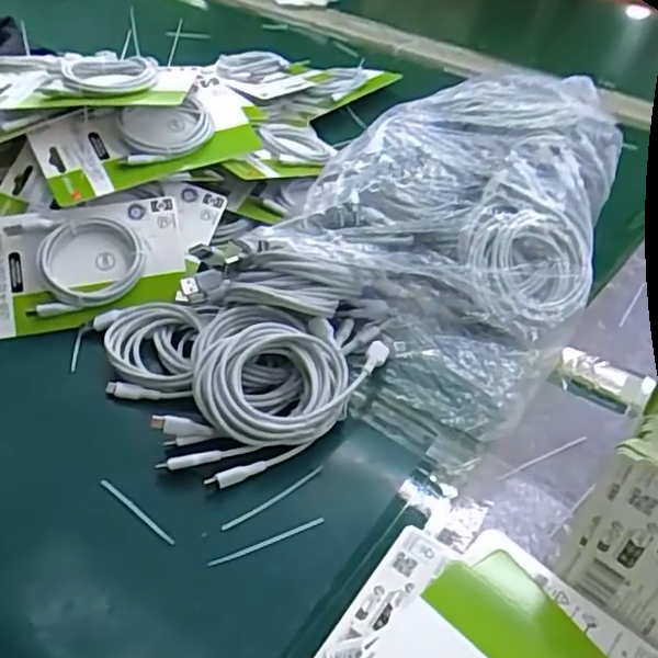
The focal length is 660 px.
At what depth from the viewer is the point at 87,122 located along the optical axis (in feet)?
1.847

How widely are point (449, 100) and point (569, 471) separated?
32.5 cm

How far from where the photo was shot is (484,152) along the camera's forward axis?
0.508 meters

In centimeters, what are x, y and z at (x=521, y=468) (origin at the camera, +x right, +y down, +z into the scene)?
(12.4, 9.0, 42.6)

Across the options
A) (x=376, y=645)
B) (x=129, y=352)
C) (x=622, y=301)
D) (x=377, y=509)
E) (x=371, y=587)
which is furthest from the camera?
(x=622, y=301)

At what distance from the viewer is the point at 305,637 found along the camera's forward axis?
13.63 inches

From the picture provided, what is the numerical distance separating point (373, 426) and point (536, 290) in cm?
16.1

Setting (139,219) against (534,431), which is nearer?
(534,431)

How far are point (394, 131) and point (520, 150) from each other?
10.1 cm

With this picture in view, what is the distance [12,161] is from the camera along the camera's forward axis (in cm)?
59.1

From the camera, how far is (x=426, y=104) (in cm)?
57.7

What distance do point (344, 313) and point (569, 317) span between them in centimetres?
16.8

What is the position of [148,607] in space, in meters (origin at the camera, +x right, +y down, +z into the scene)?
(-0.104, 0.161, 0.382)

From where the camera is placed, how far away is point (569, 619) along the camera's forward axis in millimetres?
345

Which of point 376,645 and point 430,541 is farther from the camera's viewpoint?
point 430,541

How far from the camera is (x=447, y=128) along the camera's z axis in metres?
0.545

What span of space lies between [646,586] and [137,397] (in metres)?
0.335

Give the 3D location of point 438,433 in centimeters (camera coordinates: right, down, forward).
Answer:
(7.3, 7.0, 44.4)

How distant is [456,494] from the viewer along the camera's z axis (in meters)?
0.416

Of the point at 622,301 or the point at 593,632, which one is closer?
the point at 593,632

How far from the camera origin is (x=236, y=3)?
118.4 cm

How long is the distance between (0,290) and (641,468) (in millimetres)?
471

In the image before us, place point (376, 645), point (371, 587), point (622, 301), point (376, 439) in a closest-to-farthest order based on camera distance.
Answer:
point (376, 645), point (371, 587), point (376, 439), point (622, 301)
